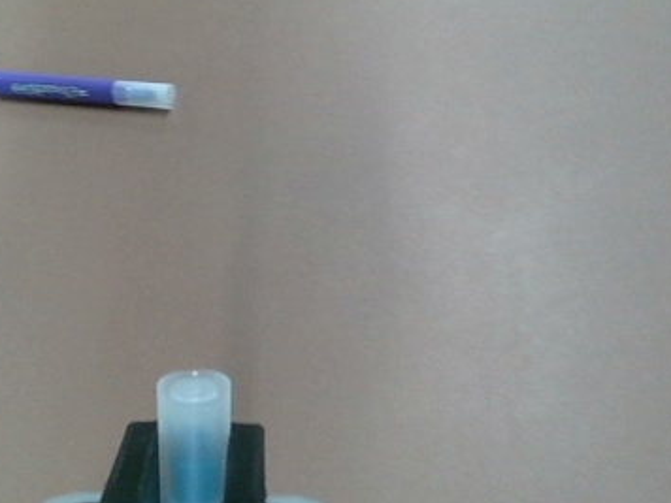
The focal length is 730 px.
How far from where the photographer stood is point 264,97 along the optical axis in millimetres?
422

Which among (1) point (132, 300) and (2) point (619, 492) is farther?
(1) point (132, 300)

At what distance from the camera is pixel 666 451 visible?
1.060 feet

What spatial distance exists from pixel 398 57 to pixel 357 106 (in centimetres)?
4.1

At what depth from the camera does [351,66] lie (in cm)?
42.4

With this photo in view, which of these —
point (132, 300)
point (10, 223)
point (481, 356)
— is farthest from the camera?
point (10, 223)

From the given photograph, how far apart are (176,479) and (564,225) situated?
0.274m

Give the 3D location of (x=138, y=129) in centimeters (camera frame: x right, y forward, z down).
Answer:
(-11.8, 42.4, -7.3)

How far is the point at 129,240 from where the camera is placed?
393 millimetres

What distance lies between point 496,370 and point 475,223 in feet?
0.245

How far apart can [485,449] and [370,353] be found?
0.213 ft

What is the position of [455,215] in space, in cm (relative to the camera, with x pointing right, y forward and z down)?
(5.9, 37.7, -1.9)

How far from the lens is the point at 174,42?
17.67 inches

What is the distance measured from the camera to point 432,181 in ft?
1.270

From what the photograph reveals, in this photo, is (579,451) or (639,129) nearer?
(579,451)

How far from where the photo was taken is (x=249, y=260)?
14.95 inches

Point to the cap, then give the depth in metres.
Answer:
(191, 451), 0.141 metres

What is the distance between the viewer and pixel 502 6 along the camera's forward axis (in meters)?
0.430
